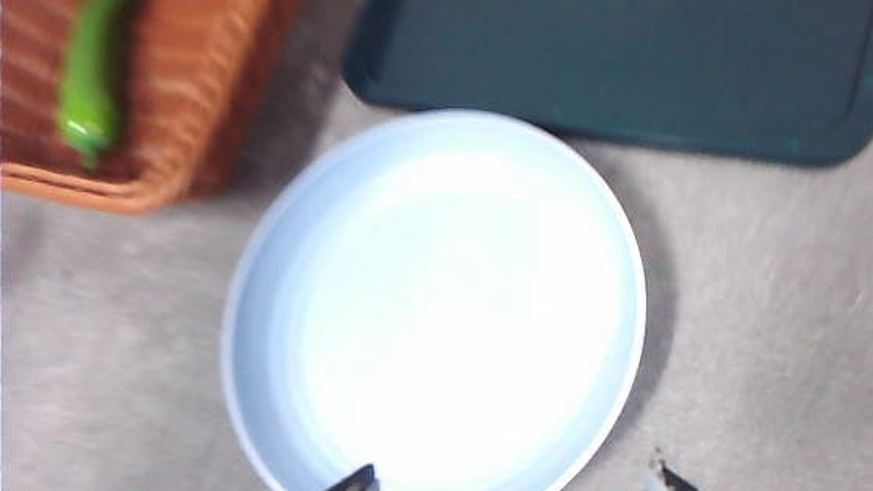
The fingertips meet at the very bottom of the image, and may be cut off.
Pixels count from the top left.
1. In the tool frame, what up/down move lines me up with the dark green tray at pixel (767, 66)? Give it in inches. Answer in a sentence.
The up/down offset of the dark green tray at pixel (767, 66) from the tool axis, in the end effector's frame, is 2.9 inches up.
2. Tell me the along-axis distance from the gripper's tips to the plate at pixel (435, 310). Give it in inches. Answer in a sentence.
Counting only the direction the gripper points, the plate at pixel (435, 310) is ahead of the jaw tips by 8.2 inches.
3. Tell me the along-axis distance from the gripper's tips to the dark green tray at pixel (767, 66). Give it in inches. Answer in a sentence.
Counting only the direction the gripper points, the dark green tray at pixel (767, 66) is ahead of the jaw tips by 8.9 inches.
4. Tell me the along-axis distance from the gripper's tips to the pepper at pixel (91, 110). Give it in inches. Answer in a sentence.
Counting only the direction the gripper points, the pepper at pixel (91, 110) is ahead of the jaw tips by 11.7 inches.
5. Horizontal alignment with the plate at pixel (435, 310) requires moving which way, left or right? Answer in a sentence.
Measured against the claw, the plate at pixel (435, 310) lies left.
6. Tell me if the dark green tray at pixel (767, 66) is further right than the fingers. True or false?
true
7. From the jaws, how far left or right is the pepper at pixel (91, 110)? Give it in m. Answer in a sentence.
The lateral move that lines the hand up with the pepper at pixel (91, 110) is 0.232 meters left.
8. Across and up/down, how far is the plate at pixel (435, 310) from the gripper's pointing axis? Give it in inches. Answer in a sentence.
To line the gripper up with the plate at pixel (435, 310) in its own frame, it should move 1.4 inches left and 1.3 inches down.
